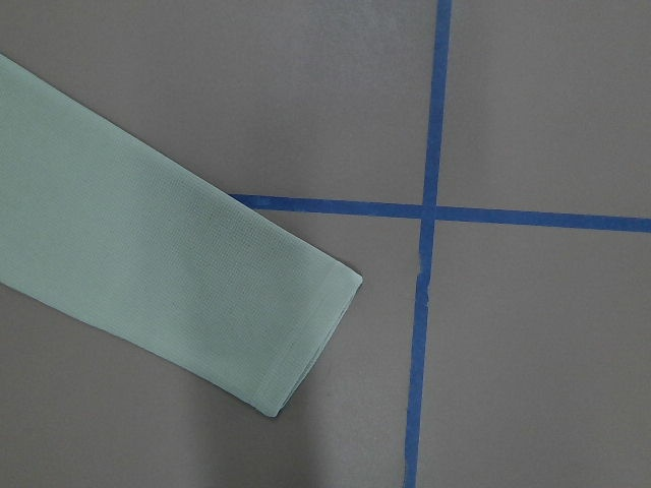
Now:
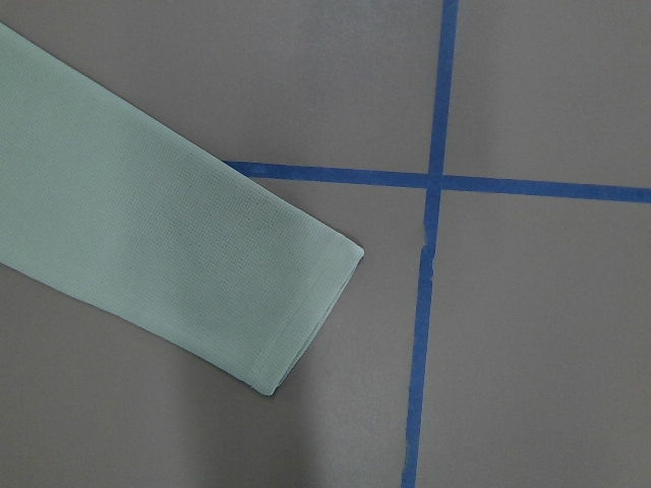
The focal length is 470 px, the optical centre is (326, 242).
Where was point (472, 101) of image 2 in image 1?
[463, 137]
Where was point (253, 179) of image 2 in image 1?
[258, 211]
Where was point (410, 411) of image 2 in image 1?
[408, 431]
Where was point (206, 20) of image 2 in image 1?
[213, 64]
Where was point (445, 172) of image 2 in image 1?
[438, 203]
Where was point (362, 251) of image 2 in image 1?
[361, 279]
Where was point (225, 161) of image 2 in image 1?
[231, 194]
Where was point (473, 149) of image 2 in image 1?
[464, 182]
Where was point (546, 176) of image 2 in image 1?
[534, 206]
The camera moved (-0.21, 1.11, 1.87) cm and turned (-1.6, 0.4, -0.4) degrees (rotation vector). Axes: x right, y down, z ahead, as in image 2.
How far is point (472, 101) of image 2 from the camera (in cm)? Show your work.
In image 1: (463, 137)
Lens distortion: small
With the camera's turn undone = (463, 137) rotated by (1.6, -0.4, 0.4) degrees = (461, 124)
Parallax in y = 124 − 101 = 23 px
Pixels from centre = 124 − 242 = -118 px
Depth = (focal length × move down − pixels from centre × move ahead) / parallax = (470 × 1.11 − (-118) × 1.87) / 23 = (521.7 − (-220.66)) / 23 = 742.36 / 23 = 32.3 cm
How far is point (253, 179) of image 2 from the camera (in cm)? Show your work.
In image 1: (258, 211)
Lens distortion: small
With the camera's turn undone = (258, 211) rotated by (1.6, -0.4, 0.4) degrees = (255, 197)
Parallax in y = 197 − 179 = 18 px
Pixels from centre = 197 − 242 = -45 px
Depth = (focal length × move down − pixels from centre × move ahead) / parallax = (470 × 1.11 − (-45) × 1.87) / 18 = (521.7 − (-84.15)) / 18 = 605.85 / 18 = 33.7 cm
